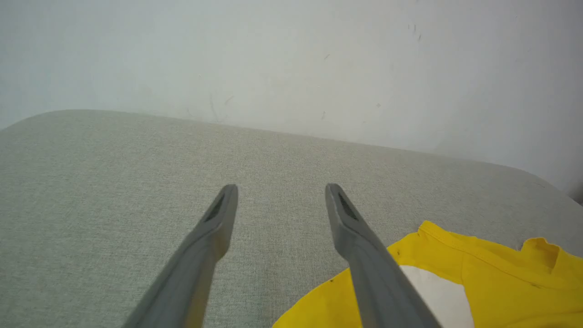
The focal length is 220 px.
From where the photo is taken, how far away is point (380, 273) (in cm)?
6.2

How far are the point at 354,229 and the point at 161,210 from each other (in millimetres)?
205

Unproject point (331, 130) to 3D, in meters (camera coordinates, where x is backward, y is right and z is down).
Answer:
(-0.586, 0.106, -0.071)

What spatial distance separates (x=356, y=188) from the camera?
29.6 cm

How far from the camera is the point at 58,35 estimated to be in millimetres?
432

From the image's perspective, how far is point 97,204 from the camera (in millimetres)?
212

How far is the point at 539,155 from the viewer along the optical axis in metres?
0.666

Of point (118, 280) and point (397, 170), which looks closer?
point (118, 280)

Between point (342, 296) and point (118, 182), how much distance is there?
0.820 feet

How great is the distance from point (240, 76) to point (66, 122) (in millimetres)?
316

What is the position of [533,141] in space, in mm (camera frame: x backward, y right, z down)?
(-636, 720, -46)

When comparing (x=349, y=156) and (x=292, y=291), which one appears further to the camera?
(x=349, y=156)

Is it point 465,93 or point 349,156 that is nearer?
point 349,156

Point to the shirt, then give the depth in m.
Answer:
(501, 274), 0.194 m

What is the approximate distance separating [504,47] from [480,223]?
0.447 m

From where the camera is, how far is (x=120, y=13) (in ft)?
1.376

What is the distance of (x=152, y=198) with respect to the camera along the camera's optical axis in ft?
0.747

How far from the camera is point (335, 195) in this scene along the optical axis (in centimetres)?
9.5
